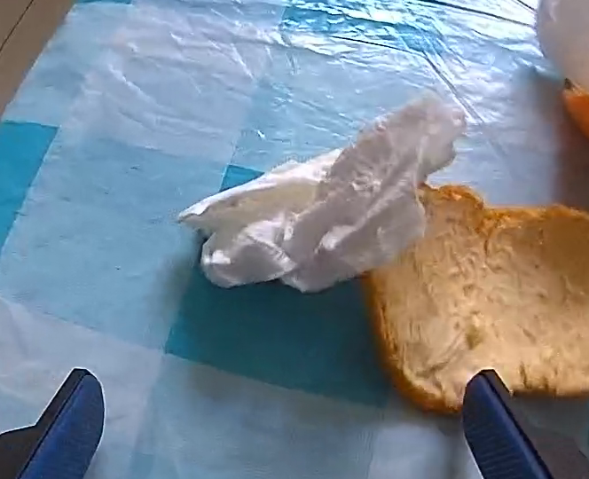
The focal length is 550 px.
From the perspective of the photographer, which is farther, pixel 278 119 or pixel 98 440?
pixel 278 119

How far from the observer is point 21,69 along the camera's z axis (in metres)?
0.715

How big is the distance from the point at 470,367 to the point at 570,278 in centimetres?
3.5

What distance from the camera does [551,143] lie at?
0.149 meters

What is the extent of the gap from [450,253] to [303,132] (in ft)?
0.173

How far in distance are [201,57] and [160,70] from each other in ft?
0.045

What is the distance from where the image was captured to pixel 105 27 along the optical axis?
0.555 feet

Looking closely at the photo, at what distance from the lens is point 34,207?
142mm

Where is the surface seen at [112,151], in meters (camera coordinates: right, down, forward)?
(-0.052, -0.025, 0.149)

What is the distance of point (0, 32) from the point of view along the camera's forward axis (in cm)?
75.1

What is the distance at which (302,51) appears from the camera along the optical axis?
0.163 metres

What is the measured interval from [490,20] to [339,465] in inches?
5.82

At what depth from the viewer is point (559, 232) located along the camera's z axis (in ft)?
0.422

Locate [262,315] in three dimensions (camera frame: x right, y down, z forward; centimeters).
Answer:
(-0.8, 1.8, 13.0)

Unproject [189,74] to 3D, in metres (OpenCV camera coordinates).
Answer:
(-0.032, -0.050, 0.159)

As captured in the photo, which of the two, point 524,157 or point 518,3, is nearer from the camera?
point 524,157

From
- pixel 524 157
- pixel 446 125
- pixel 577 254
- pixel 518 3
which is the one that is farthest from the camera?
pixel 518 3

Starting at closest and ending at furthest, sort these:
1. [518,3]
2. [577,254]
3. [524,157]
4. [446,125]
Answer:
[446,125] < [577,254] < [524,157] < [518,3]

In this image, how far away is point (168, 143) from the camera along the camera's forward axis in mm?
150

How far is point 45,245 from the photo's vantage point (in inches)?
5.41

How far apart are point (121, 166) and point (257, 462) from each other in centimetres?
8.7
